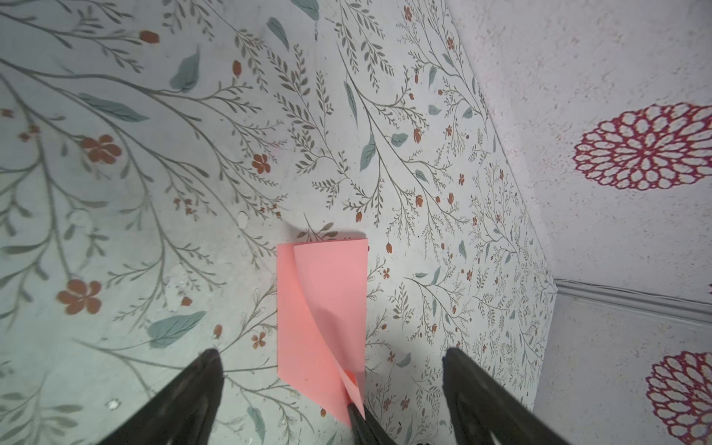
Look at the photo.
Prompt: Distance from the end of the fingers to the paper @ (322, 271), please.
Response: 132 millimeters

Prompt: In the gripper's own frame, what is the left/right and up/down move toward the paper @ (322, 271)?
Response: 9 millimeters left and 52 millimeters down

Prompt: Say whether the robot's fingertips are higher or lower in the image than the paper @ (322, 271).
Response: lower

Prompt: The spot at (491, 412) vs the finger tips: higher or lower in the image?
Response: lower

